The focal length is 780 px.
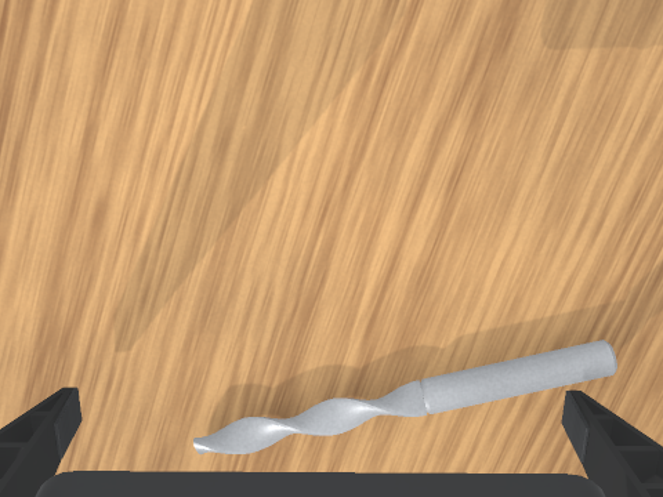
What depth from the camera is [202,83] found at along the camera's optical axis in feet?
0.53

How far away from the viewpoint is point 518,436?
0.19 m

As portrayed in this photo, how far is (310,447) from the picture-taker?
0.622 ft

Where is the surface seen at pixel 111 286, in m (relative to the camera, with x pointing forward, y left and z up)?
(0.175, 0.050, -0.009)

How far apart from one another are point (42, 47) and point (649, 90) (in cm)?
12.7

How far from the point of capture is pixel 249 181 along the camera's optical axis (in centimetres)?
16.8

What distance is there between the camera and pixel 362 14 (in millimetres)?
158

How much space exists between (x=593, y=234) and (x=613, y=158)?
1.8 cm

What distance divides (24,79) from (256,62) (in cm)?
4.8

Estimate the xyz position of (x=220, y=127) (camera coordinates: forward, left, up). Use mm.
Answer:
(165, 24, 26)

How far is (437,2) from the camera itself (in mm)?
158

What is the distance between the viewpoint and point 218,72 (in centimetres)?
16.1

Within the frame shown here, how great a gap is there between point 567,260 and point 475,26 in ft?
0.18

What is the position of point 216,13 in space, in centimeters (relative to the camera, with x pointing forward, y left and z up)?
(15.7, 2.3, 4.8)

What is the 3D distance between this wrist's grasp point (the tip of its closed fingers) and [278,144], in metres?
0.06

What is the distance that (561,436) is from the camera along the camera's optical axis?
7.52 inches

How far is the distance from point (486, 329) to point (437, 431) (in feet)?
0.10

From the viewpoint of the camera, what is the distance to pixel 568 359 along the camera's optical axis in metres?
0.18

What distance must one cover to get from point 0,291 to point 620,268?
0.14 metres
